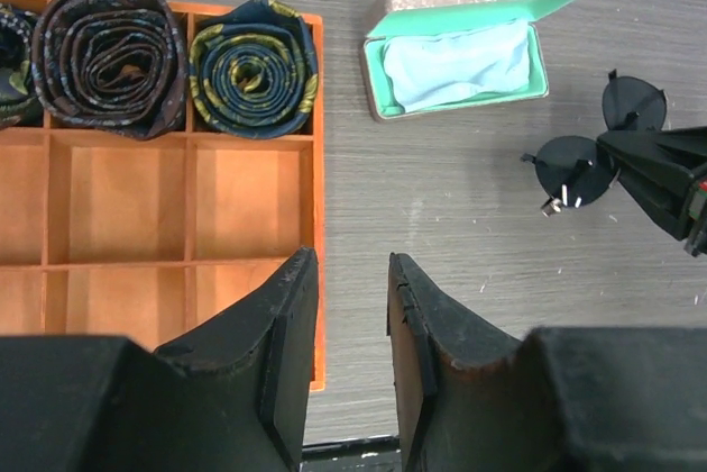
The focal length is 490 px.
The light blue cloth at (449, 66), left of the hand or right of it?
A: right B: left
A
Is the orange tray at (66, 230) leftward or rightward of the gripper?
A: left B: right
A
How far into the scene is the light blue cloth at (449, 66), counting from the camera?
A: 27 cm B: 18 cm C: 60 cm D: 40 cm
D
If the gripper were to line up with the case at (433, 8), would it shift left or right?
A: left B: right
B
By how much should the gripper move forward to bring its tips level with the case at (433, 8)?
A: 13 cm B: 23 cm
B
How far is the orange tray at (66, 230) in front of your fingers, counting only the gripper's forward direction?
A: 6 cm B: 11 cm C: 22 cm
B
